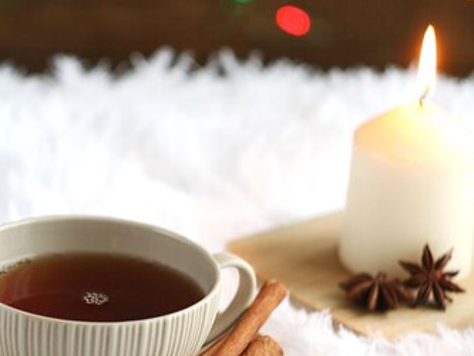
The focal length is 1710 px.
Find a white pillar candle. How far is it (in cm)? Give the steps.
Pixel: (410, 188)
Opposite edges: (390, 274), (430, 29)
Size in the image = sqrt((430 - 390)**2 + (274 - 29)**2) = 248 px
Real size ~ 12.1 cm
Depth = focal length * real size / size in the image = 1710 * 12.1 / 248 = 83.4 cm
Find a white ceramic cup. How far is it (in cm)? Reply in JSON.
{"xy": [80, 342], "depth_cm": 65.5}
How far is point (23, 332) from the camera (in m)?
0.66
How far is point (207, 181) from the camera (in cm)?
95.9
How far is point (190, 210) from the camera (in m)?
0.93
